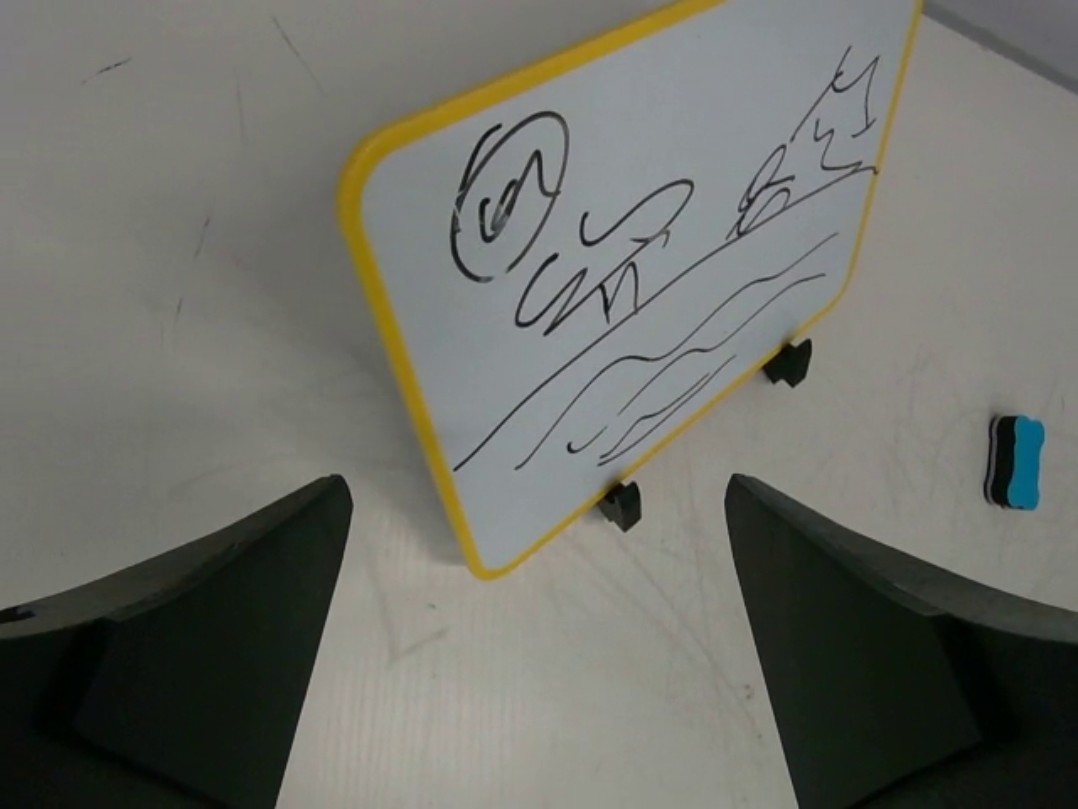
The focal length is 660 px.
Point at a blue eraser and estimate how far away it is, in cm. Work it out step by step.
Pixel: (1013, 481)
Edges: (1010, 507), (1018, 416)
Apparent size = sqrt((1018 - 1010)^2 + (507 - 416)^2) = 91 px
Physical size: about 7.0 cm
Depth = focal length * physical size / apparent size = 660 * 7.0 / 91 = 50.8 cm
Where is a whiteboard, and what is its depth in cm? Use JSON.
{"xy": [590, 240], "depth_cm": 23.5}
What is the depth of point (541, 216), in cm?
21.3
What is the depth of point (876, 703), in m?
0.084
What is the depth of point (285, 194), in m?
0.302
